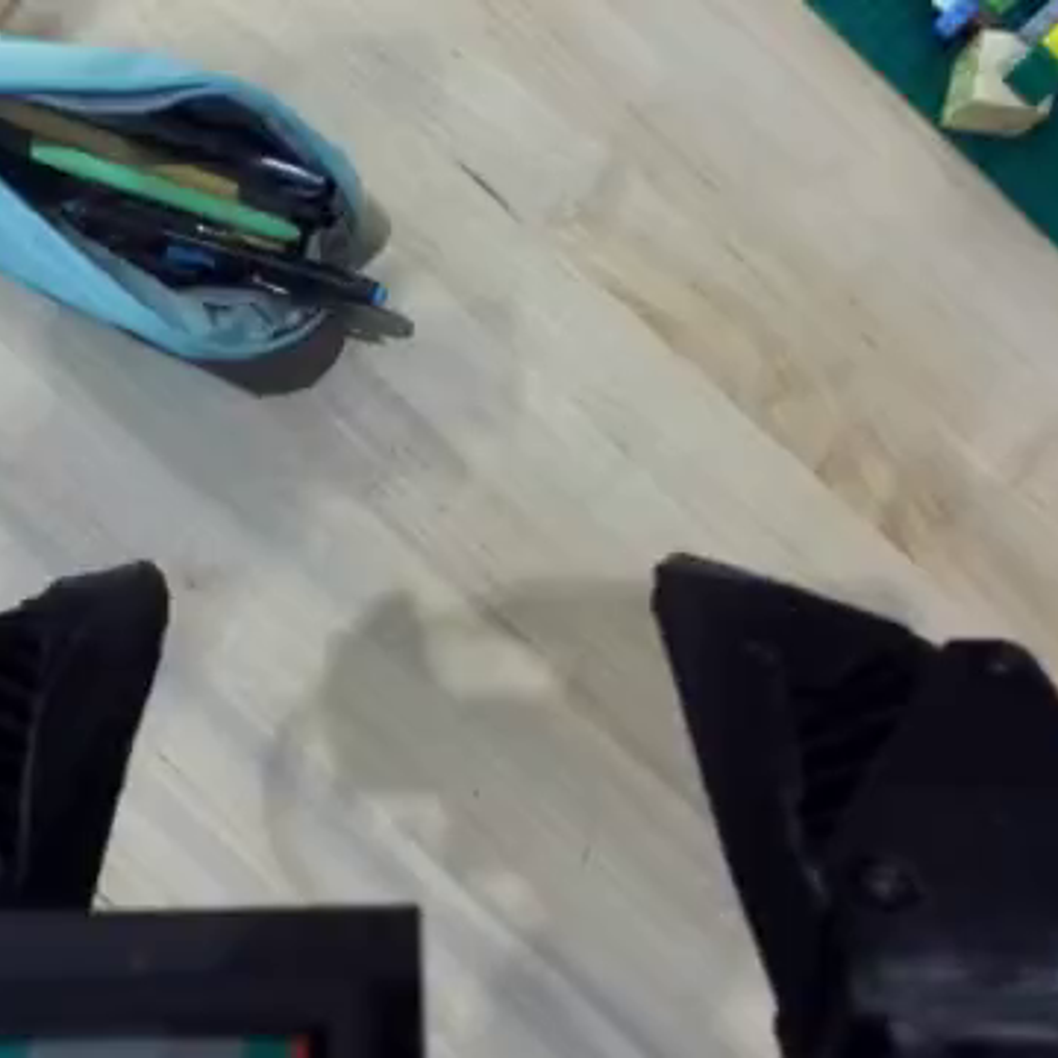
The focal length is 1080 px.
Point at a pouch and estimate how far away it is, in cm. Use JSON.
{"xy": [83, 201], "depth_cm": 43.5}
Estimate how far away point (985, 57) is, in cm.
41.2
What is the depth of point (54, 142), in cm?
43.2
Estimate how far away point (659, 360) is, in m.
0.451
